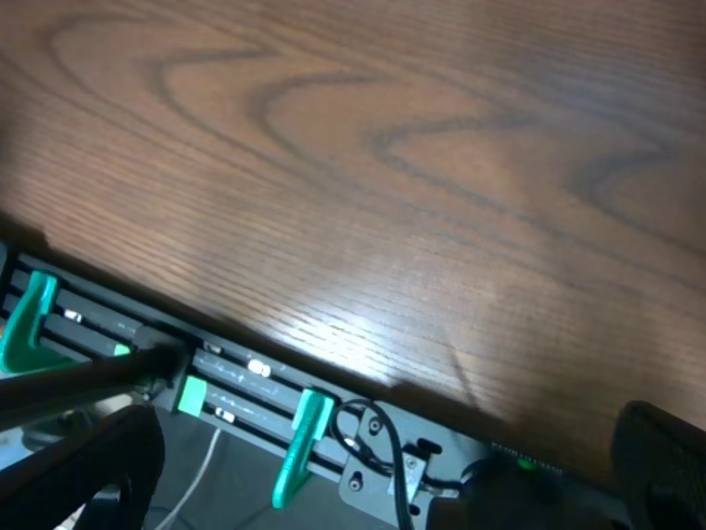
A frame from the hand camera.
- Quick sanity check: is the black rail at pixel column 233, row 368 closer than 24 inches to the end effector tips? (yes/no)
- Yes
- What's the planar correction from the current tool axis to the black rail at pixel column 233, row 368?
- Left 4.1 inches; down 5.1 inches
